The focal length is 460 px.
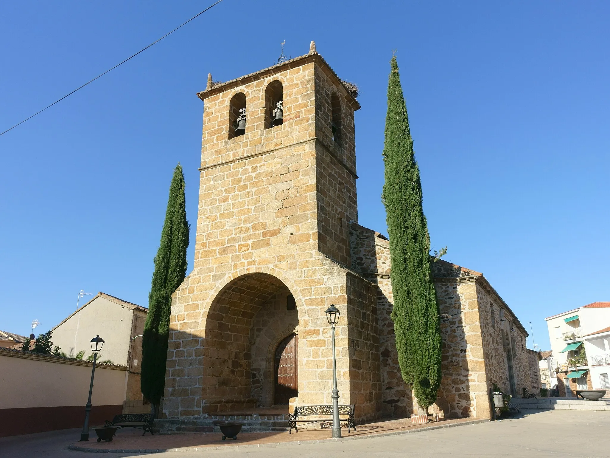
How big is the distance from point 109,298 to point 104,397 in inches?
166

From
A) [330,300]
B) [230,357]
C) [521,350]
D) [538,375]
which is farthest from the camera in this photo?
[538,375]

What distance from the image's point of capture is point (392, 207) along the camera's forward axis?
1159cm

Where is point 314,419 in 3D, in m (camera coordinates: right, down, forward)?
(0.19, 3.91, 9.41)

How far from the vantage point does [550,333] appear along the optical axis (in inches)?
1705

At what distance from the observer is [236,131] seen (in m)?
13.7

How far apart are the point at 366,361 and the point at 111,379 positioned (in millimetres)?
10442

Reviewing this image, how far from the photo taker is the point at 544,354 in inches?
2194

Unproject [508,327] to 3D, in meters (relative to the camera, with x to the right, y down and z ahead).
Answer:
(8.11, 3.91, 18.33)

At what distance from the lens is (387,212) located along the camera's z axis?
38.5 ft

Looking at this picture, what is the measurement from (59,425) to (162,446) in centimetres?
711

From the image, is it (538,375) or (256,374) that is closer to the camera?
(256,374)

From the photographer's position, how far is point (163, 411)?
36.8 ft

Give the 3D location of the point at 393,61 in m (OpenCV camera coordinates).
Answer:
(2.56, -4.83, 13.24)

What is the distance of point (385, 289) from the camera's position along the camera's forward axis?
12133 millimetres

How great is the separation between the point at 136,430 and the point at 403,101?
36.8 ft

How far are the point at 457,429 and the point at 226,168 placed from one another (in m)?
8.64

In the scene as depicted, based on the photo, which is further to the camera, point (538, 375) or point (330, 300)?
point (538, 375)

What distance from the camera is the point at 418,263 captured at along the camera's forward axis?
430 inches

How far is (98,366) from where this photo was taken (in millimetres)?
15688

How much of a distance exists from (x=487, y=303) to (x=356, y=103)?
7.47 meters

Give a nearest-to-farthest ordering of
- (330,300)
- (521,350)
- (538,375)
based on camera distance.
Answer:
(330,300) < (521,350) < (538,375)
